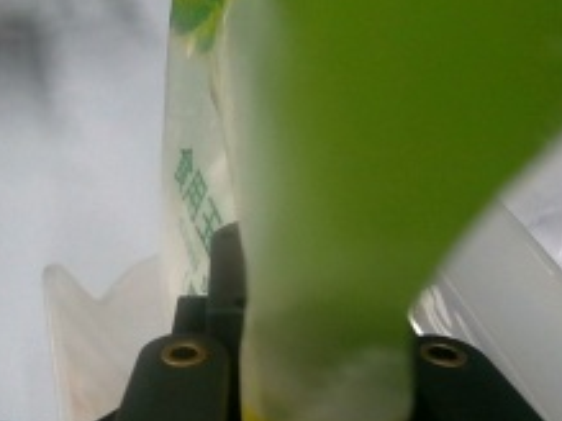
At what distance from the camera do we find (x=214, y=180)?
12.1 cm

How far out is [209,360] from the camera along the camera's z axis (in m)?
0.075

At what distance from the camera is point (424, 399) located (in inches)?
2.75

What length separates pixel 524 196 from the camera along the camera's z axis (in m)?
0.282

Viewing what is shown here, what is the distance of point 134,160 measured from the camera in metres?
0.326

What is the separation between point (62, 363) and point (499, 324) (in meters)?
0.190

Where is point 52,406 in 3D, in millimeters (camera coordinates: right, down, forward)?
(-97, 84, 224)

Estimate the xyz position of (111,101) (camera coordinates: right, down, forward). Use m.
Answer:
(-0.114, -0.073, 0.368)

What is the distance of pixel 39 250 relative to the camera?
0.933 ft

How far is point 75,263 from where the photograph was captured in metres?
0.276

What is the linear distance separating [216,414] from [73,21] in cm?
45.2

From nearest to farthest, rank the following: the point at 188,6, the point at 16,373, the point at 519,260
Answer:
the point at 188,6 < the point at 16,373 < the point at 519,260

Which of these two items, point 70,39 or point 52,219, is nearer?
point 52,219

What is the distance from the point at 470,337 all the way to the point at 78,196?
0.710ft

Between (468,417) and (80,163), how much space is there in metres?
0.304

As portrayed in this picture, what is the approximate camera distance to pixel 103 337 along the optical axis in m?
0.245

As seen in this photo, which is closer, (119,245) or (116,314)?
(116,314)
